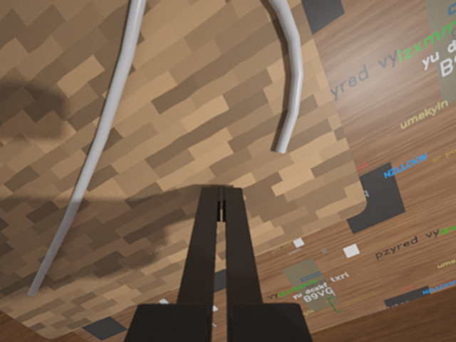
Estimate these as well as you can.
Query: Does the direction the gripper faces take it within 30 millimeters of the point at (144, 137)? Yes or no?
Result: no
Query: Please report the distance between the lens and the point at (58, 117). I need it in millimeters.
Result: 126
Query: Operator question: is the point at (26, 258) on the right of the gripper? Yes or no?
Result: no
